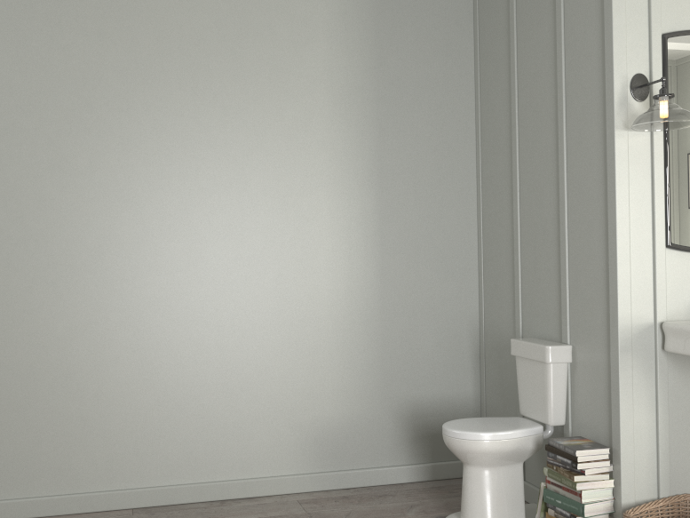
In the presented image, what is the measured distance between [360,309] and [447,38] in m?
1.49

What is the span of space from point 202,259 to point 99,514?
127 cm

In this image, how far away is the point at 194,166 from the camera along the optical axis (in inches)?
148

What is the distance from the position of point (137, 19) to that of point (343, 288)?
1.64m

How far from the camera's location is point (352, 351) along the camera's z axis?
157 inches

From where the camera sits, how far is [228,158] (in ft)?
12.5

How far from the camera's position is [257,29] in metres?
3.85

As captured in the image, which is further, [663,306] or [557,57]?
[557,57]

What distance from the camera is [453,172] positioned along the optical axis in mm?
4152

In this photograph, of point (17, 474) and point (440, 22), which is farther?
point (440, 22)

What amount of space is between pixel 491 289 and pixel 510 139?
30.2 inches

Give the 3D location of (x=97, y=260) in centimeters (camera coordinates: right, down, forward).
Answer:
(-116, 1, 363)

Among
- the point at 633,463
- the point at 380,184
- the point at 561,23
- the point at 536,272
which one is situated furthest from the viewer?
the point at 380,184

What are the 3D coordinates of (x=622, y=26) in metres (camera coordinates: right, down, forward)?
(1.06, -0.89, 3.07)

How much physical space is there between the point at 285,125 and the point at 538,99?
1209 millimetres

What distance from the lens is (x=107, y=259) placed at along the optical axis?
3.64m

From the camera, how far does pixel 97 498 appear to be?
11.8ft

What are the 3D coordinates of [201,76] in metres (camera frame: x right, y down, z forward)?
(-0.70, -0.88, 3.77)

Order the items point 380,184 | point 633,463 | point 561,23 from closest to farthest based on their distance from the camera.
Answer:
1. point 633,463
2. point 561,23
3. point 380,184

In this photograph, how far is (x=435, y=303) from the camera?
412cm

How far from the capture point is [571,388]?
339cm

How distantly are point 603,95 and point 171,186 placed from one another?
1.96 metres

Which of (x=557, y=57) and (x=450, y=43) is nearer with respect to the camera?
(x=557, y=57)
